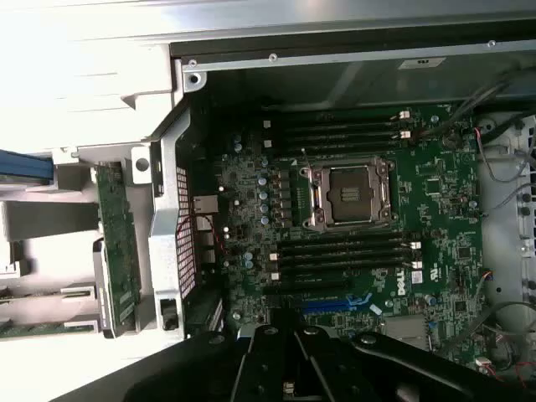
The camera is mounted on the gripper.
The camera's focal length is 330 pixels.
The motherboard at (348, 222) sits 35 cm from the camera.
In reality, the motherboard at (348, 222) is 29 cm wide.
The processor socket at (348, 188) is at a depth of 35 cm.
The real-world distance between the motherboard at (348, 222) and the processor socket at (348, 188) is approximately 4 cm.
